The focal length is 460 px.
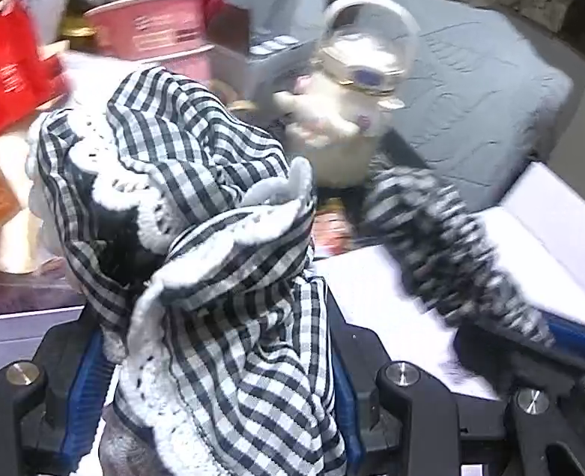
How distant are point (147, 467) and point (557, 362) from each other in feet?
0.363

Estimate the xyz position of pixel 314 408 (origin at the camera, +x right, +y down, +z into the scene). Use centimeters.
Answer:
(0.5, 3.3, 8.4)

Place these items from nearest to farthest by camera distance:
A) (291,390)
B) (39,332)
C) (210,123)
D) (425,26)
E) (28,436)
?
(28,436), (291,390), (210,123), (39,332), (425,26)

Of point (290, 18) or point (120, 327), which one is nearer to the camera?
point (120, 327)

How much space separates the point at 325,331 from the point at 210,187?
3.9cm

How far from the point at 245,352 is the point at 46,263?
0.207m

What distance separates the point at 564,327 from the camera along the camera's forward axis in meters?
0.135

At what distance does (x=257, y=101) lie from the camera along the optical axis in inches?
17.96

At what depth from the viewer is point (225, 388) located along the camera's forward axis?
80 millimetres

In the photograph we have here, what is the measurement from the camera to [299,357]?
0.089 metres

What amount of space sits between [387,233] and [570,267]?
1.041 feet

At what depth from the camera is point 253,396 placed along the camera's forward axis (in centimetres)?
8.1

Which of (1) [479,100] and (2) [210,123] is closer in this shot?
(2) [210,123]

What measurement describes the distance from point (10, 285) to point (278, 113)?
32.8cm

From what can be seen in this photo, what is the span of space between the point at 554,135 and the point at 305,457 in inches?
84.87

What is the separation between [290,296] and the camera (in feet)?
0.314

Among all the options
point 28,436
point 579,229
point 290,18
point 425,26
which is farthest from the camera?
point 425,26

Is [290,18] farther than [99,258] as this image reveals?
Yes

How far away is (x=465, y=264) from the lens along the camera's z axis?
0.434 feet

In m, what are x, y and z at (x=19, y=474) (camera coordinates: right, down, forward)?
(-0.036, 0.036, 0.051)

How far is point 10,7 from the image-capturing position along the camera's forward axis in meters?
0.260

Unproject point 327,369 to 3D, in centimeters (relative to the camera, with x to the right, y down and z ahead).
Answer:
(0.8, 2.7, 9.2)

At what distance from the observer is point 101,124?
0.300 ft
